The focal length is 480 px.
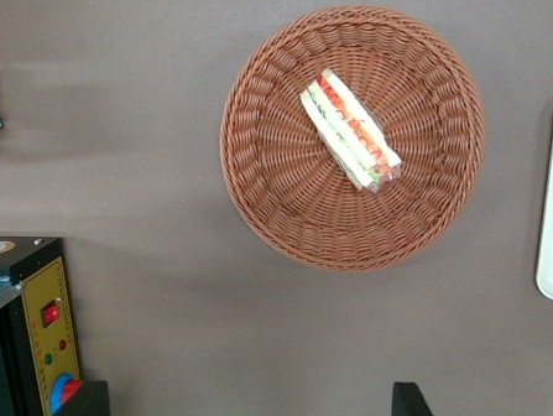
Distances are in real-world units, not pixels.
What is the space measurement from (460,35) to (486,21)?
3.1cm

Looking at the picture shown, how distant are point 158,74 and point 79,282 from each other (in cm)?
30.4

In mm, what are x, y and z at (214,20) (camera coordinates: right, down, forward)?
(-71, -216, 570)

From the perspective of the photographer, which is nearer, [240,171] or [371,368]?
[240,171]

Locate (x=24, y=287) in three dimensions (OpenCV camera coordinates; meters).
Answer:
(-0.290, 0.092, 0.553)

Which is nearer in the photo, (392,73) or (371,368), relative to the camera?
(392,73)

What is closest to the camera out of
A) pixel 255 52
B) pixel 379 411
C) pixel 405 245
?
pixel 255 52

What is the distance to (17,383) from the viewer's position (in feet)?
1.835

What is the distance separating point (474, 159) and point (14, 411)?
1.998 feet

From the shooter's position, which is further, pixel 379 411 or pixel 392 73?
pixel 379 411

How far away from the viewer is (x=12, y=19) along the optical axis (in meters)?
0.590

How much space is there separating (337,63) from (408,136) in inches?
4.68

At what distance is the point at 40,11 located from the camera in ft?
1.920

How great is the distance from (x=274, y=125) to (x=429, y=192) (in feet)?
0.666

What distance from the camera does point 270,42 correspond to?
0.517 metres

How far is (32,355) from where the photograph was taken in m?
0.568

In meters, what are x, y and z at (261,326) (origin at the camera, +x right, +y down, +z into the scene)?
(-0.020, 0.164, 0.658)

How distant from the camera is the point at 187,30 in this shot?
0.576 metres

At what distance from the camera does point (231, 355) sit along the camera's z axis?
674 millimetres

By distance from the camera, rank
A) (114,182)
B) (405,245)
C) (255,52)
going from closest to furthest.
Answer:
(255,52) → (405,245) → (114,182)

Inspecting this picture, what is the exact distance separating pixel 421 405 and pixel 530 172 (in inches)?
21.02

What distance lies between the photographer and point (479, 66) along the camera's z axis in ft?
1.820

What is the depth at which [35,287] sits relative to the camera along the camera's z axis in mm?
576
